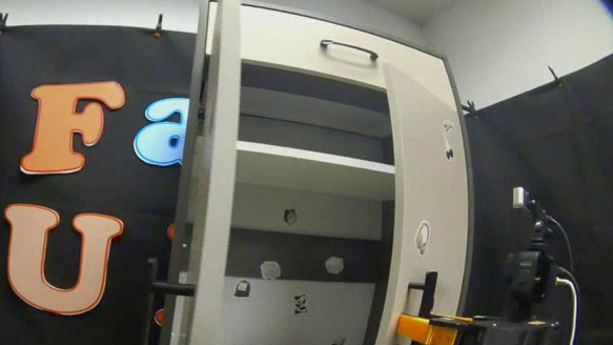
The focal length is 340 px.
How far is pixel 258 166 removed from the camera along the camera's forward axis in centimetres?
65.1

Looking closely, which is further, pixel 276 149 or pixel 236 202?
pixel 236 202

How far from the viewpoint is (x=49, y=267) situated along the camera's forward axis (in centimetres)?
63.0

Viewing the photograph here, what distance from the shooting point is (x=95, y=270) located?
0.678 meters

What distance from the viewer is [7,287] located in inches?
22.25

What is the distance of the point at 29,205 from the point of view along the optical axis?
640mm

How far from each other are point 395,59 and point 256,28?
12.37 inches

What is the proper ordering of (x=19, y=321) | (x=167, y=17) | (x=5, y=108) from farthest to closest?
1. (x=167, y=17)
2. (x=5, y=108)
3. (x=19, y=321)

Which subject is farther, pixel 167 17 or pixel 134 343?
pixel 167 17

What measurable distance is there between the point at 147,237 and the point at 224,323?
1.035 ft

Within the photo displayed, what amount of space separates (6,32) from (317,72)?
105.5 centimetres

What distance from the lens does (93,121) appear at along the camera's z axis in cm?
76.9

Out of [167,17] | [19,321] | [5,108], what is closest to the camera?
[19,321]

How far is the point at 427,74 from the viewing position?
2.398 feet

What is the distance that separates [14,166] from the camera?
0.650m

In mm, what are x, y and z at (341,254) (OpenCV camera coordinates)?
(98, 228, 845)

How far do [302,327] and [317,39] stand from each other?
29.21 inches

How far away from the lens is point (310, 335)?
2.545 feet

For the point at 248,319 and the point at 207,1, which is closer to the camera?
the point at 207,1

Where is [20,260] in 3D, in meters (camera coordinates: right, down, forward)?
(-0.706, 0.253, 0.593)

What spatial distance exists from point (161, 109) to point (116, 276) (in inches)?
21.05

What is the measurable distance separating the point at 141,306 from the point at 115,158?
0.454 metres

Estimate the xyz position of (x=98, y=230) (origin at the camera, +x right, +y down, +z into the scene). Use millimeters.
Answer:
(-506, 163, 700)
